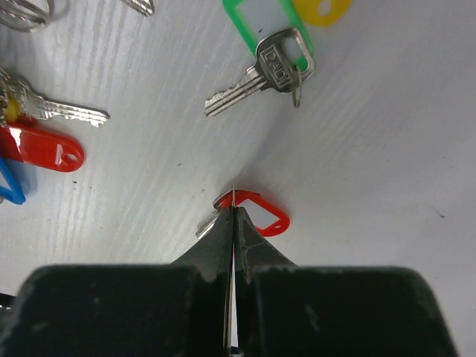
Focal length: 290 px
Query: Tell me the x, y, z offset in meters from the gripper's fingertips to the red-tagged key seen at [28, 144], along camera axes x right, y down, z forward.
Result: (-0.099, -0.034, -0.011)
